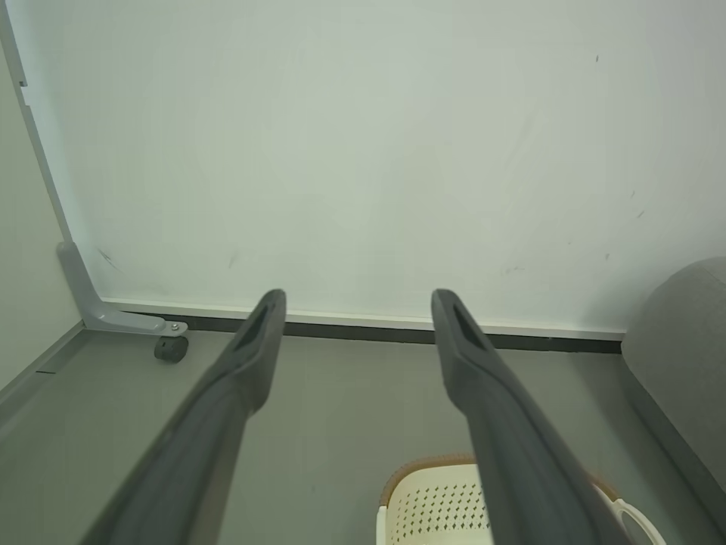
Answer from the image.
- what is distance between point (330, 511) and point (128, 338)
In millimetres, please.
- 567 millimeters.
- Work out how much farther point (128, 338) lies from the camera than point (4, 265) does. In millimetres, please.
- 236 millimeters.
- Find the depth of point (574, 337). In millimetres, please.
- 828 millimeters.
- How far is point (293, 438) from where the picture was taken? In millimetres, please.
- 619 millimeters.
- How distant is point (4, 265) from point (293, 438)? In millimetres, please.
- 538 millimeters.
